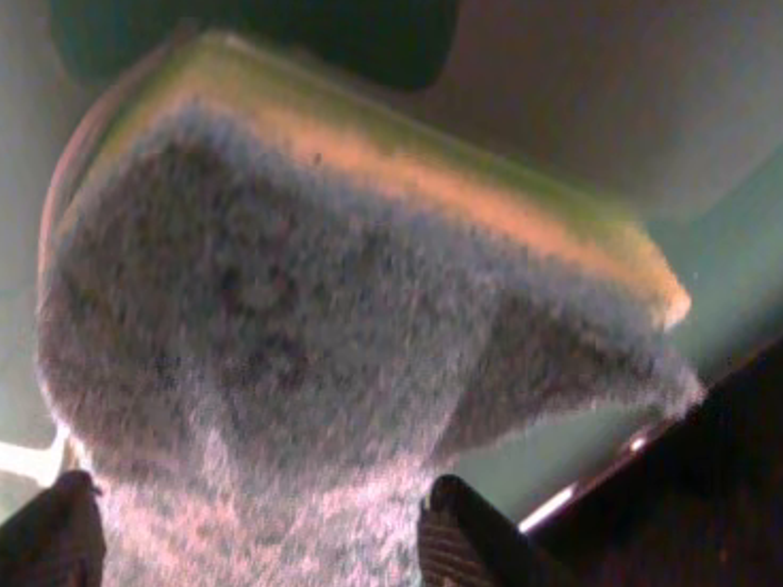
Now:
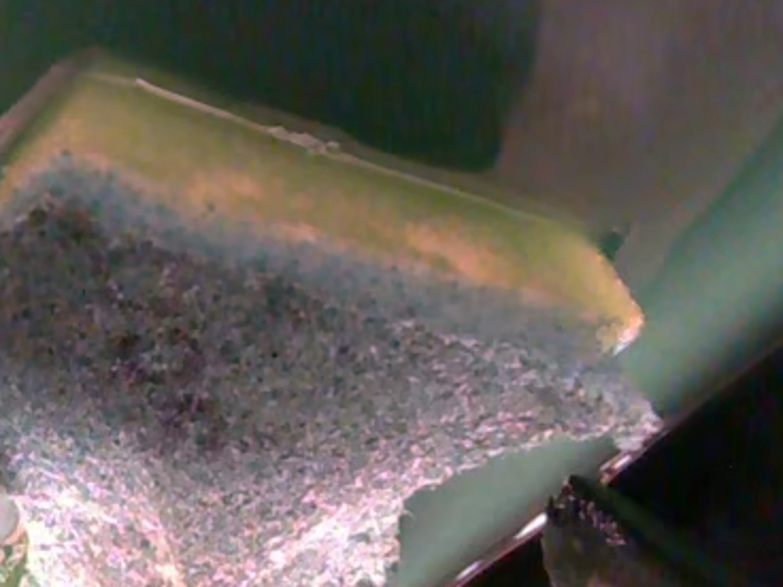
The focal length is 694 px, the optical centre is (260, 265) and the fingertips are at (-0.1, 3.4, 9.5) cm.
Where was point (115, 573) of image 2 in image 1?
[172, 516]
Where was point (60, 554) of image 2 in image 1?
[124, 499]
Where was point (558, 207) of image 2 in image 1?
[608, 189]
